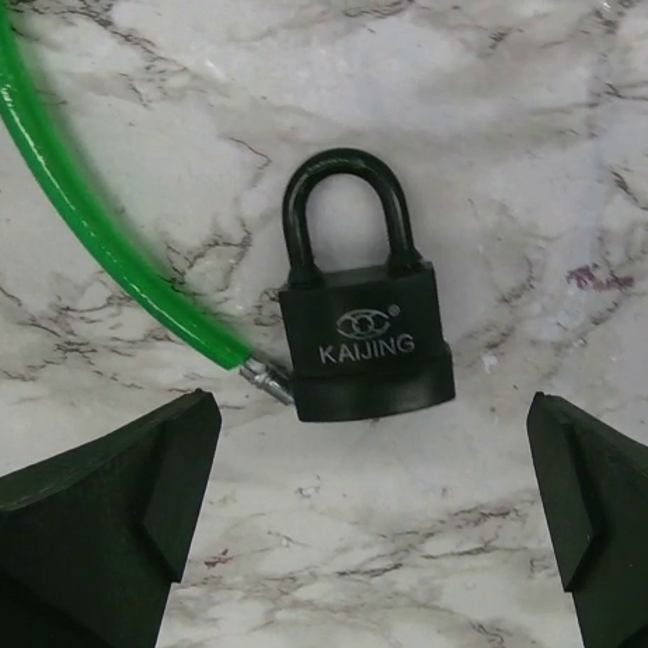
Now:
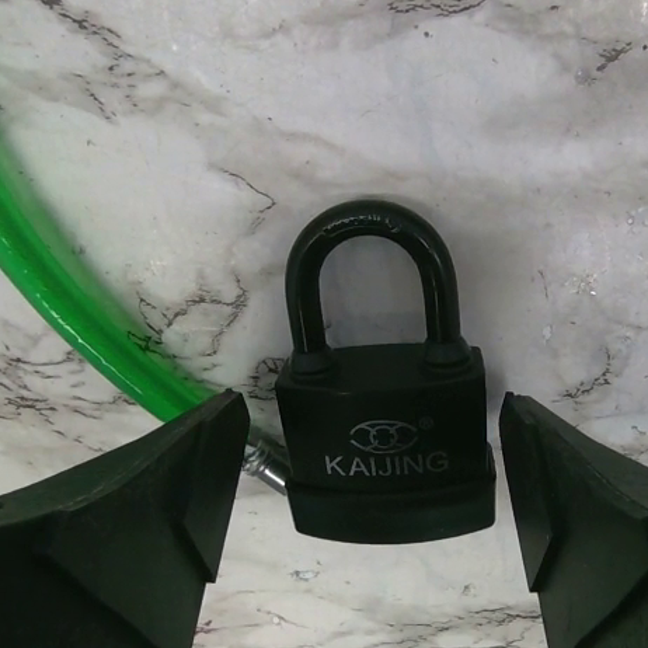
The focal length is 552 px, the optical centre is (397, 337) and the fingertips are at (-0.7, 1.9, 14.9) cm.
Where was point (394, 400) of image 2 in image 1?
[368, 293]
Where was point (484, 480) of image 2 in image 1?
[443, 359]
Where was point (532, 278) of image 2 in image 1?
[464, 205]
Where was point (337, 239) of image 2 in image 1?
[318, 176]
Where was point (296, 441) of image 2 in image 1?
[296, 339]
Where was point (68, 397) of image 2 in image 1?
[107, 339]
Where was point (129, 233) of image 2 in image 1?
[159, 192]
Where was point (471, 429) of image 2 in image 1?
[429, 315]
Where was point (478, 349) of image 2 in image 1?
[431, 263]
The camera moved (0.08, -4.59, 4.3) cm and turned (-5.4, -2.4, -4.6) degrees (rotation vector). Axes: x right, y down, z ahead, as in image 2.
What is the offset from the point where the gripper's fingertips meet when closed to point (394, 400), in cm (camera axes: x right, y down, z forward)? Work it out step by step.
Match in image 1: (368, 293)
Lens distortion: small
Without the rotation = (368, 293) rotated by (5.4, 2.4, 4.6) degrees = (397, 239)
Disparity in y = 239 - 400 = -161 px
Pixels from centre = 239 - 337 = -98 px
Depth = (focal length × move down - pixels from centre × move ahead) / disparity = (552 × (-4.59) - (-98) × 4.3) / (-161) = (-2533.68 - (-421.4)) / (-161) = -2112.28 / (-161) = 13.1 cm
Right of the camera = (x - centre x) × depth / focal length = (394 - 397) × 13.1 / 552 = -0.1 cm
Down from the camera = (y - centre y) × depth / focal length = (400 - 337) × 13.1 / 552 = 1.5 cm
From the fingertips = (right, down, depth) - fingertips = (-0.1, 1.5, 13.1) - (-0.7, 1.9, 14.9) = (0.6, -0.4, -1.8) cm
Would closing now pinch that exact spot? maybe
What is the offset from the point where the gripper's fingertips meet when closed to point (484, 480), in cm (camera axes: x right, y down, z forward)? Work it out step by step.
Match in image 1: (443, 359)
Lens distortion: small
Without the rotation = (443, 359) rotated by (5.4, 2.4, 4.6) degrees = (467, 312)
Disparity in y = 312 - 480 = -168 px
Pixels from centre = 312 - 337 = -25 px
Depth = (focal length × move down - pixels from centre × move ahead) / disparity = (552 × (-4.59) - (-25) × 4.3) / (-168) = (-2533.68 - (-107.5)) / (-168) = -2426.18 / (-168) = 14.4 cm
Right of the camera = (x - centre x) × depth / focal length = (484 - 397) × 14.4 / 552 = 2.3 cm
Down from the camera = (y - centre y) × depth / focal length = (480 - 337) × 14.4 / 552 = 3.7 cm
From the fingertips = (right, down, depth) - fingertips = (2.3, 3.7, 14.4) - (-0.7, 1.9, 14.9) = (3.0, 1.8, -0.5) cm
Would closing now pinch that exact spot? maybe
